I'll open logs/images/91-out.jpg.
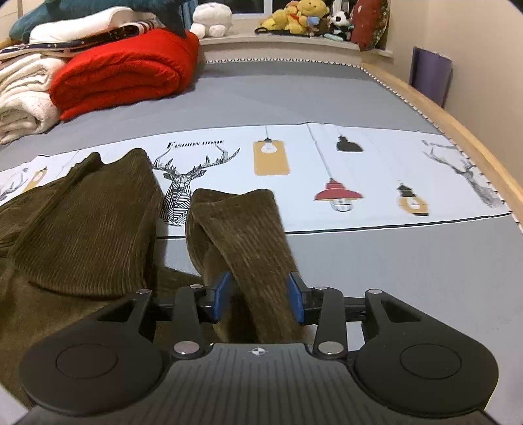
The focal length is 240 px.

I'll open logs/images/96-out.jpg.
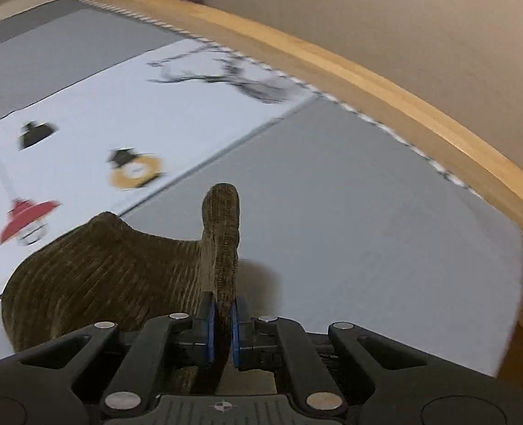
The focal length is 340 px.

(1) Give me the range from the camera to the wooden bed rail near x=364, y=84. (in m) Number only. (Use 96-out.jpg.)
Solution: 0.470
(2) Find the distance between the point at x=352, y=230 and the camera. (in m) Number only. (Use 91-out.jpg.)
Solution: 0.319
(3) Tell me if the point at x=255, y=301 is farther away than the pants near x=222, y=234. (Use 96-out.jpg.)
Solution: Yes.
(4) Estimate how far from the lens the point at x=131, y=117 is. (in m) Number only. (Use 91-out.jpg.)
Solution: 0.648
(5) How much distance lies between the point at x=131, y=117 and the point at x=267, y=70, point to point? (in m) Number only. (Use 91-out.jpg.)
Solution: 0.629
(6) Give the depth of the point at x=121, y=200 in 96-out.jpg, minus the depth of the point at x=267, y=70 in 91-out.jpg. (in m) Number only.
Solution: -0.612
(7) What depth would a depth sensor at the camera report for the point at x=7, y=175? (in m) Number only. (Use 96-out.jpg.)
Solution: 0.340
